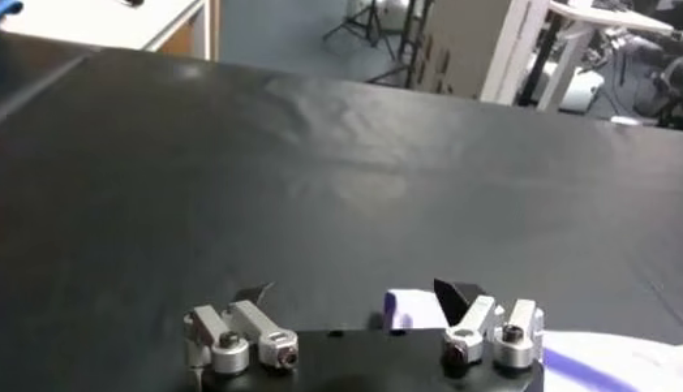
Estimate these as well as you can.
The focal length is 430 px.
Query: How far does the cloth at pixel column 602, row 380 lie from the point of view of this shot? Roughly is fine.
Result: Approx. 229 mm.
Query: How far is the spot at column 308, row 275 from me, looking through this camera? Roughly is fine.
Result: Approx. 282 mm.
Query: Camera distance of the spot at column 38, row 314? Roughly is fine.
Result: Approx. 230 mm.
